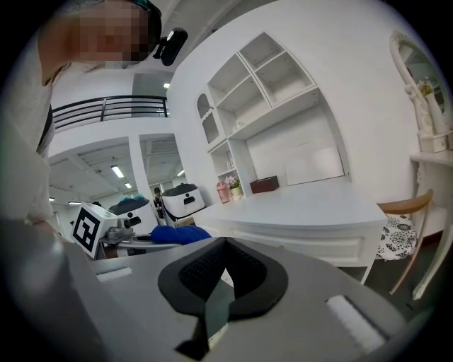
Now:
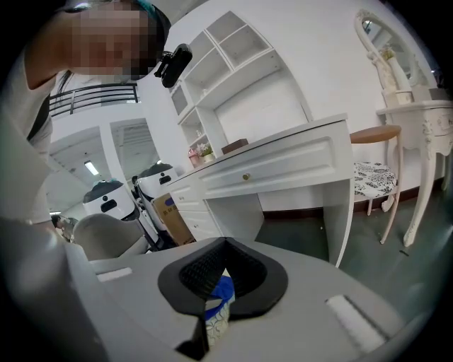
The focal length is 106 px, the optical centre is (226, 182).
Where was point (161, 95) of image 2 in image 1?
[191, 116]
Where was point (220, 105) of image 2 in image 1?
[251, 136]
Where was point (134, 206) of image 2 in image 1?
[157, 225]
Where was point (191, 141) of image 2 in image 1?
[220, 171]
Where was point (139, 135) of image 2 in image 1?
[166, 147]
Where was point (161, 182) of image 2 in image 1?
[185, 202]
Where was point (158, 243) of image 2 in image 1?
hidden
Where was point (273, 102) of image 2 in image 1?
[308, 141]
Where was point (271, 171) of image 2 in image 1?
[305, 249]
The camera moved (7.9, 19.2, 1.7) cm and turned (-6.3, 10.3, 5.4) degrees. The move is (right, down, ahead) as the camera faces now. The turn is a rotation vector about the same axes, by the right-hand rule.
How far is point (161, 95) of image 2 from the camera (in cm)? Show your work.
In image 1: (191, 116)
Lens distortion: too large to triangulate
Depth ≈ 125.6 cm
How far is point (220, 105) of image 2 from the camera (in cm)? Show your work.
In image 1: (251, 136)
Lens distortion: too large to triangulate
Depth ≈ 89.4 cm
